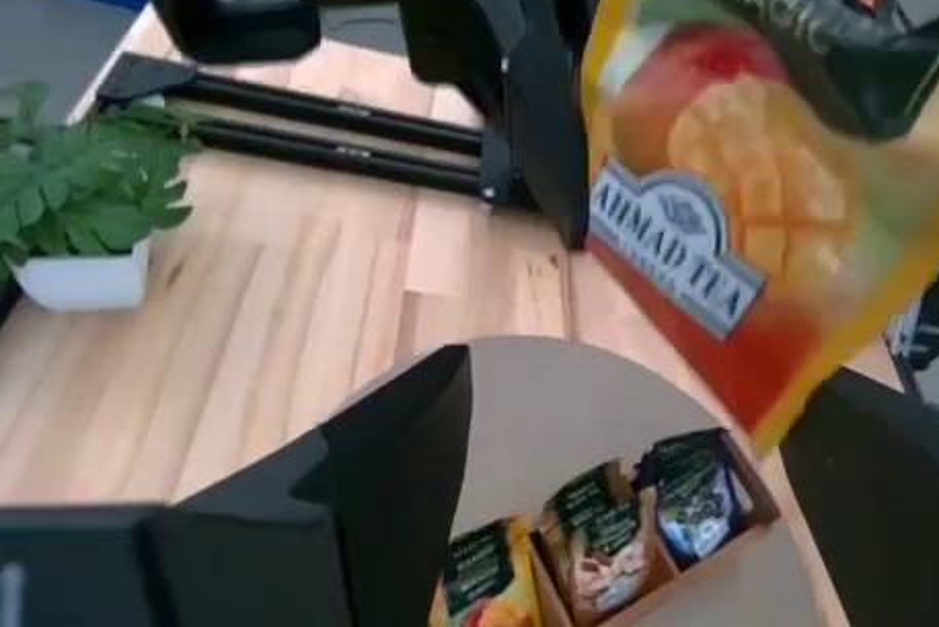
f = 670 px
Suppose the orange-yellow Ahmad tea sachet at <812, 134> stays put and the small potted plant at <50, 196> gets nudged toward it. Seen from the camera, does the small potted plant at <50, 196> slide right or left?
Answer:
right
In a depth visualization where nearer surfaces are drawn brighter, which would appear brighter, the orange-yellow Ahmad tea sachet at <812, 134> or the small potted plant at <50, 196>?
Answer:
the orange-yellow Ahmad tea sachet
To centre the orange-yellow Ahmad tea sachet at <812, 134> in the photo, should the orange-yellow Ahmad tea sachet at <812, 134> be slid right or left, as seen from the camera?
Answer:
left
Imagine walking toward the camera from a point far beyond both objects along its line of sight. Which would you reach second, the small potted plant at <50, 196> or the orange-yellow Ahmad tea sachet at <812, 134>?
Answer:
the orange-yellow Ahmad tea sachet
